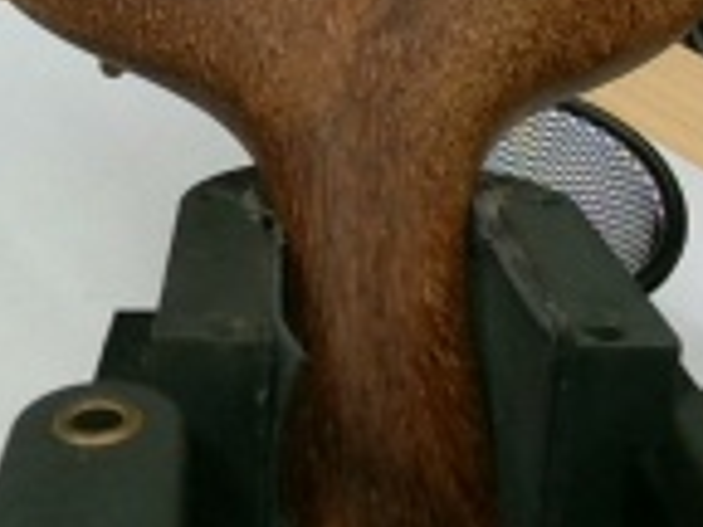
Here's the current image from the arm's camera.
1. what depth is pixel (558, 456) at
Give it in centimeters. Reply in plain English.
7.5 cm, roughly.
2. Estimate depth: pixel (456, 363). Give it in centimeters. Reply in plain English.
Approximately 9.1 cm.
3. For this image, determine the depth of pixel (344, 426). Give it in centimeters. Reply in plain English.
About 8.9 cm from the camera.
